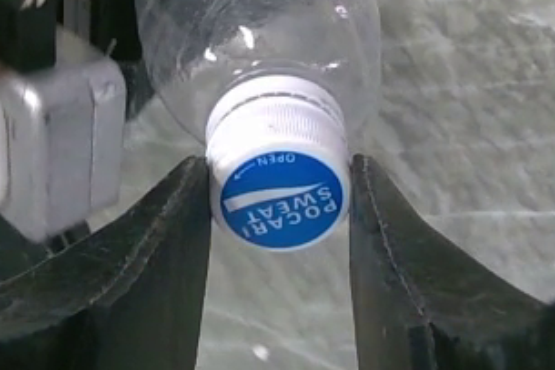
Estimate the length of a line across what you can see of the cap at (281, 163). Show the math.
Physical size: about 2.7 cm
Edges: (210, 163), (348, 163)
Size in pixels = 348 - 210 = 138 px
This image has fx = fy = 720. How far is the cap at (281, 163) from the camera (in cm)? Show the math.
Depth = focal length * physical size / size in pixels = 720 * 2.7 / 138 = 14.1 cm
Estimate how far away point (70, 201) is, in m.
0.161
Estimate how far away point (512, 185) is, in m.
0.409
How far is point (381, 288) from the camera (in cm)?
8.0
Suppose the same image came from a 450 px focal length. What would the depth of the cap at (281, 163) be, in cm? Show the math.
Depth = focal length * physical size / size in pixels = 450 * 2.7 / 138 = 8.8 cm
